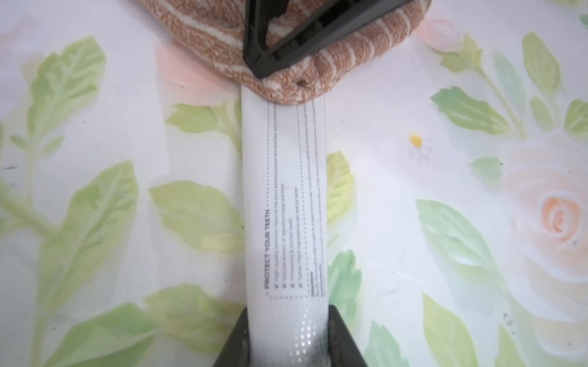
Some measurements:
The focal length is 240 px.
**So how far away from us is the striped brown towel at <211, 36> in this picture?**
12 centimeters

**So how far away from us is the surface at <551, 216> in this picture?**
14 centimeters

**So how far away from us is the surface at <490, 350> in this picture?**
11 centimeters

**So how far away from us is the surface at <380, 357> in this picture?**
10 centimeters

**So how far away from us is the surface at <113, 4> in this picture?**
13 centimeters

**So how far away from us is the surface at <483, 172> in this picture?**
14 centimeters

